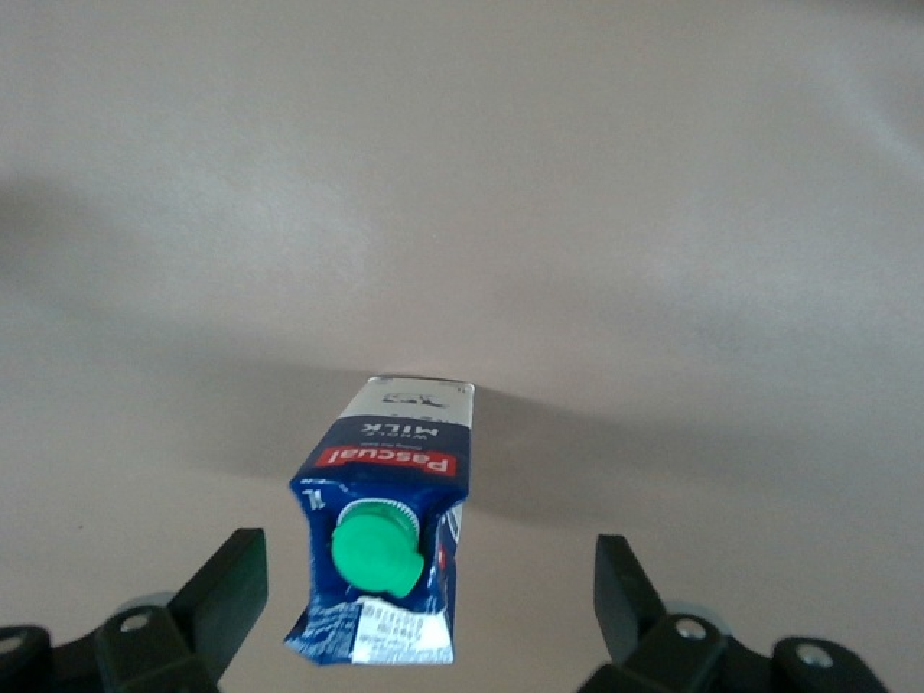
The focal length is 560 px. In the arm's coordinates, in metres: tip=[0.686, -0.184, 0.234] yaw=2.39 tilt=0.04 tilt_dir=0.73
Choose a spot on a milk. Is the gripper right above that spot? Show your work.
Milk: at (383, 520)
Going straight down, the gripper lands at: (440, 498)
Error right in the image: about -0.021 m
Error up in the image: about -0.004 m
Image right, in the arm's axes = (cos(yaw), sin(yaw)) = (cos(2.39), sin(2.39)) = (-0.731, 0.683)
Image up, in the arm's axes = (-sin(yaw), cos(yaw)) = (-0.683, -0.731)
Move = error right * image right + error up * image up = -0.021 * (-0.731, 0.683) + (-0.004) * (-0.683, -0.731) = (0.018, -0.011) m
Target = tip + move = (0.686, -0.184) + (0.018, -0.011) = (0.704, -0.195) m
Distance to move = sqrt(0.018^2 + (-0.011)^2) = 0.021 m
Lined up (within 0.02 m)? 0.021 >= 0.02, so no
